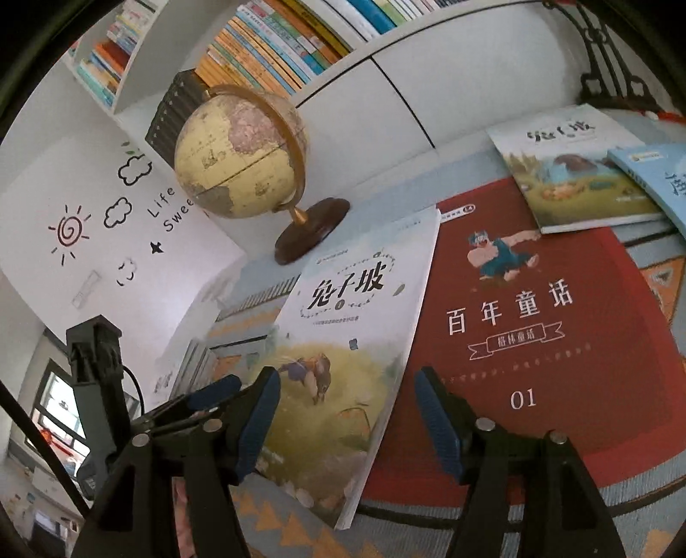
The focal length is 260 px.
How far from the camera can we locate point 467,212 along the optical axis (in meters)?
0.185

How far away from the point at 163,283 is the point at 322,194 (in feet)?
4.780

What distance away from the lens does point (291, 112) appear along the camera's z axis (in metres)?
0.259

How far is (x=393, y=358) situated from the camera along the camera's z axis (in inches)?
5.60

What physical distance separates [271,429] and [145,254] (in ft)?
5.619

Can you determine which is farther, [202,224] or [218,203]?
[202,224]

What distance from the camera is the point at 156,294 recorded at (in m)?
1.335

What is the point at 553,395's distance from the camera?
0.079 meters

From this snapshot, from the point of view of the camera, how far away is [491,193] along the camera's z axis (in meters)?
0.179

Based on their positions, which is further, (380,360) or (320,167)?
(320,167)

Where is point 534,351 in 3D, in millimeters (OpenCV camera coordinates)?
(85, 21, 97)

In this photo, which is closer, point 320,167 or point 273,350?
point 273,350

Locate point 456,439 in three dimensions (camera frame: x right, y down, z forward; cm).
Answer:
(3.4, 4.1, 6.9)

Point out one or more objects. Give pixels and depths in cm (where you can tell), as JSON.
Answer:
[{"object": "light blue book", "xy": [656, 172]}, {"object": "red book", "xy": [536, 322], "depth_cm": 10.3}]

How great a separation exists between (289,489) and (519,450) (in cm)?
12.9

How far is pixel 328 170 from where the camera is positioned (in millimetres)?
416

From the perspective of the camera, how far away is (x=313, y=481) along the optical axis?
0.399ft

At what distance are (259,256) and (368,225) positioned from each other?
30.7cm
